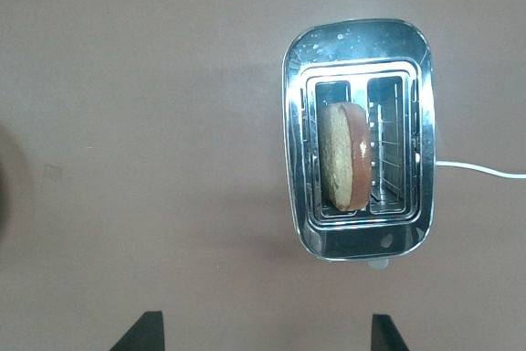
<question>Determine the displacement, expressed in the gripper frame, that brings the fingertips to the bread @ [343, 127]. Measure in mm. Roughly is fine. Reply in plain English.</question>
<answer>Move 58 mm right, 101 mm up and 175 mm forward.</answer>
